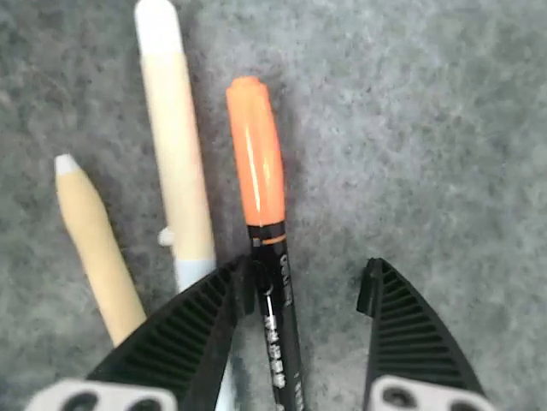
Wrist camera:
The distance between the lens and point 36,152 is 11.6 cm.
The z-distance from the camera to the glossy orange cap at 257,171 is 10.8 cm.
The distance from the camera to the pale yellow white-tipped pen at 86,232 is 11.2 cm.
In this image, the depth of point 80,259 is roughly 12.0 cm.
